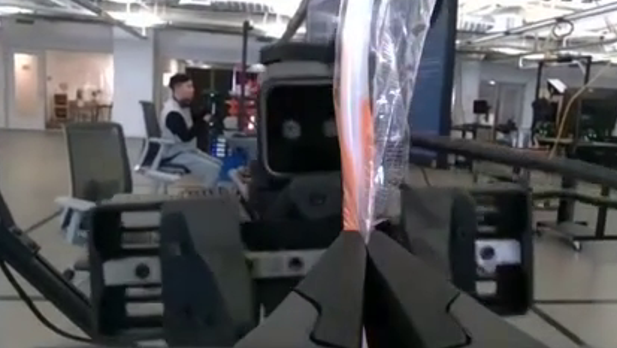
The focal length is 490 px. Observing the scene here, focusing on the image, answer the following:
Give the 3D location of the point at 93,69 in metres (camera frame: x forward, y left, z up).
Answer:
(4.849, 2.147, 1.044)

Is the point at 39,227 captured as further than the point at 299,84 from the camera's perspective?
Yes

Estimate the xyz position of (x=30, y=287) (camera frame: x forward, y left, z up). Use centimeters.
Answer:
(53.0, 30.2, -12.3)

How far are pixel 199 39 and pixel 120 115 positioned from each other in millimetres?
1102

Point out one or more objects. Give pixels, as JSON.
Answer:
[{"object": "clear-wrapped orange-handled toothbrush", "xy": [365, 91]}]

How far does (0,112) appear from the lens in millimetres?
4759

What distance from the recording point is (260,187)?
0.701 ft

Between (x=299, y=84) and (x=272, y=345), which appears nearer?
(x=272, y=345)

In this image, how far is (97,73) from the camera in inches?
191.53

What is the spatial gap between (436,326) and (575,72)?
5.49 metres

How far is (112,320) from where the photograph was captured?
7.55 inches

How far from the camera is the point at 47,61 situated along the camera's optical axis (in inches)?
187.85

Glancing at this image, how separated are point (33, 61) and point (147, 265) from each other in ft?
17.69

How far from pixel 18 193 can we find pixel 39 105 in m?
1.20

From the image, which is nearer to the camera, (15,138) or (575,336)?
(575,336)

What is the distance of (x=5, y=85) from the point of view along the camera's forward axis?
4.75 metres

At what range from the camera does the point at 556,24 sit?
4.71m

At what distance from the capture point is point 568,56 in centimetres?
474.3
